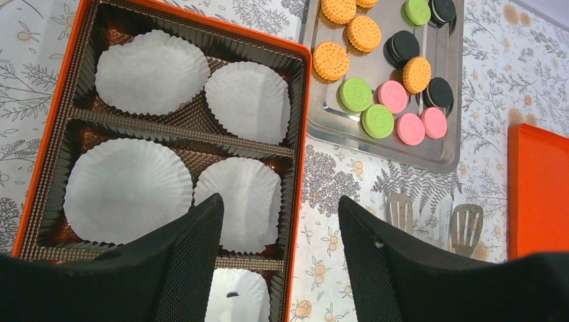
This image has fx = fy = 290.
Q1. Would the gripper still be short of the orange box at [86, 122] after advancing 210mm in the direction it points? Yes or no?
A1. no

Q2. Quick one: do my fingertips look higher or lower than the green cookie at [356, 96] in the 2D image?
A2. In the 2D image, the fingertips appear lower than the green cookie at [356, 96].

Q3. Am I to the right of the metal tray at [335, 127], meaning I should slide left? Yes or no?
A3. no

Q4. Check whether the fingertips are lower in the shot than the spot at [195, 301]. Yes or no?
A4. No.

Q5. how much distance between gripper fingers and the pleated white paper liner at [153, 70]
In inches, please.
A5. I'd put it at 8.2in.

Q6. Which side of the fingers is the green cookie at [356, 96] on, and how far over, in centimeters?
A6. 9.0cm right, roughly.

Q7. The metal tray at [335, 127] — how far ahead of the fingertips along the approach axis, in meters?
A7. About 0.180m along the axis.

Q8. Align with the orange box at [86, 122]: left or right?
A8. I'd say left.

